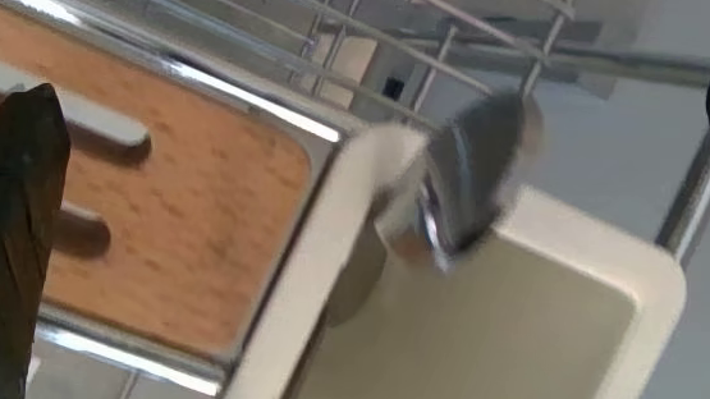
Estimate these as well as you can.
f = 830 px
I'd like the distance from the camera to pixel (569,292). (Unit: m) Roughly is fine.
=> 0.17 meters
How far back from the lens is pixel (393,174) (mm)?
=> 146 millimeters
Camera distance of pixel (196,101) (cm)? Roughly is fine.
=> 14 centimeters
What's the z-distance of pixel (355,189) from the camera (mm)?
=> 142 millimeters
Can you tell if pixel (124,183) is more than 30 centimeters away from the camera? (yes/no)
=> No
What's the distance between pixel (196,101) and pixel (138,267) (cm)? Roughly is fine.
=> 3 centimeters
